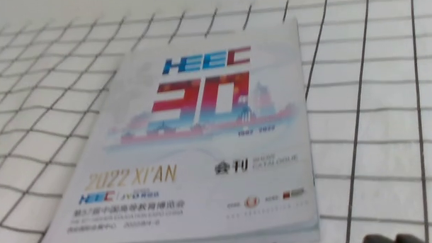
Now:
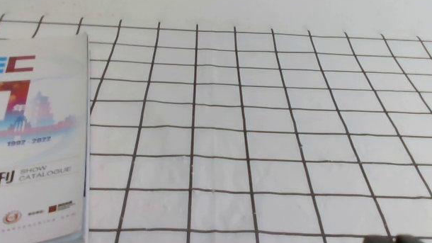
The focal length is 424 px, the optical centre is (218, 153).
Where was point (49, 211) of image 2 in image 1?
[284, 198]
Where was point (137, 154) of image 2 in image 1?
[358, 141]
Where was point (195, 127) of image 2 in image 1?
[422, 108]
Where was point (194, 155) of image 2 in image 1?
[424, 141]
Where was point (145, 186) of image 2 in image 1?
[371, 174]
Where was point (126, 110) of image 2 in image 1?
[341, 94]
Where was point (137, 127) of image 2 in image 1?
[355, 112]
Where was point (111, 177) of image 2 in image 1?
[334, 165]
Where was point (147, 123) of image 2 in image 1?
[366, 107]
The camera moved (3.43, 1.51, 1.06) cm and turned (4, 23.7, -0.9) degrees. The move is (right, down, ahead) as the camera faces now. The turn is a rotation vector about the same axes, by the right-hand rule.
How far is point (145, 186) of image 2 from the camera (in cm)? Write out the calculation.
In image 1: (371, 174)
Lens distortion: small
Without the rotation = (371, 174) rotated by (-4, -23.7, 0.9) degrees = (189, 203)
Shift in x = 189 - 145 = 44 px
Pixels from centre = 189 - 218 = -29 px
Depth = (focal length × move right - pixels from centre × move ahead) / shift = (424 × 3.43 - (-29) × 1.06) / 44 = (1454.32 - (-30.74)) / 44 = 1485.06 / 44 = 33.8 cm
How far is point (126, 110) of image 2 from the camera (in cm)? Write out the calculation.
In image 1: (341, 94)
Lens distortion: small
Without the rotation = (341, 94) rotated by (-4, -23.7, 0.9) degrees = (162, 126)
Shift in x = 162 - 126 = 36 px
Pixels from centre = 162 - 218 = -56 px
Depth = (focal length × move right - pixels from centre × move ahead) / shift = (424 × 3.43 - (-56) × 1.06) / 36 = (1454.32 - (-59.36)) / 36 = 1513.68 / 36 = 42.0 cm
